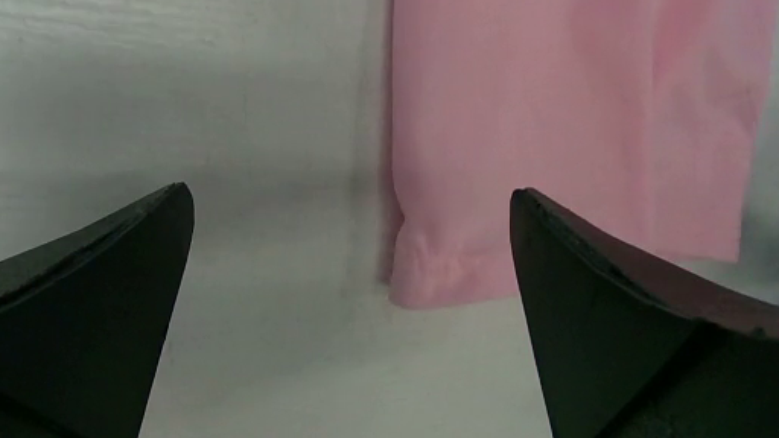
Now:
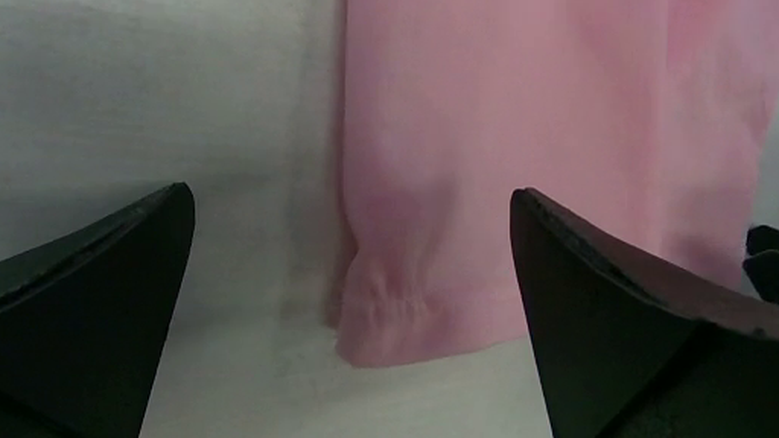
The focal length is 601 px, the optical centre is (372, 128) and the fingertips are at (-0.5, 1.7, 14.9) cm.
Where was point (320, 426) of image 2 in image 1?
[378, 363]
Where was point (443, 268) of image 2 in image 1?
[473, 233]
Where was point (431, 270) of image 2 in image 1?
[463, 235]
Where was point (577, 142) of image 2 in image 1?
[579, 137]
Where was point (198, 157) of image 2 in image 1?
[271, 154]
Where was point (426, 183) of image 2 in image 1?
[457, 167]
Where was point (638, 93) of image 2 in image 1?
[631, 98]
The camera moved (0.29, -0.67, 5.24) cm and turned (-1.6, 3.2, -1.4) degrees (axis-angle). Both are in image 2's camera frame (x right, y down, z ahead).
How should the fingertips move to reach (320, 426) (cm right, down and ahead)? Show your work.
Same point in image 1: (378, 363)
Lens distortion: small
With the camera's turn undone = (378, 363) rotated by (1.6, -3.2, 1.4) degrees = (339, 344)
Shift in y = 344 - 426 = -82 px
Pixels from centre = 344 - 128 = 216 px
Depth = (focal length * move down - pixels from centre * move ahead) / shift = (601 * (-0.67) - 216 * 5.24) / (-82) = (-402.67 - 1131.84) / (-82) = -1534.51 / (-82) = 18.7 cm
Right of the camera = (x - centre x) * depth / focal length = (320 - 372) * 18.7 / 601 = -1.6 cm
Down from the camera = (y - centre y) * depth / focal length = (426 - 128) * 18.7 / 601 = 9.3 cm
Offset = (right, down, depth) - fingertips = (-1.6, 9.3, 18.7) - (-0.5, 1.7, 14.9) = (-1.1, 7.6, 3.8) cm
Would the fingertips close on that exact spot? no
